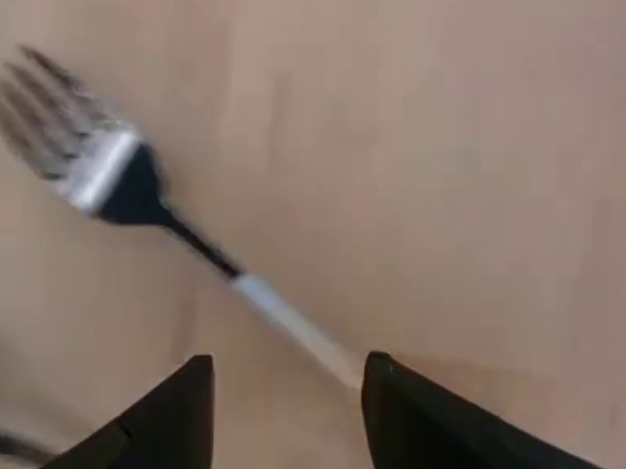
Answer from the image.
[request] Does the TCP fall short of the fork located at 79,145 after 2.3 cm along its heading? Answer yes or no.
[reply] Yes.
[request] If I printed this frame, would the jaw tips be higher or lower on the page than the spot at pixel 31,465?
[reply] Higher.
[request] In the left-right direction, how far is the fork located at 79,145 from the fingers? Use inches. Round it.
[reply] 2 left
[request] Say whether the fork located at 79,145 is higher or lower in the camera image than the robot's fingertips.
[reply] Higher.
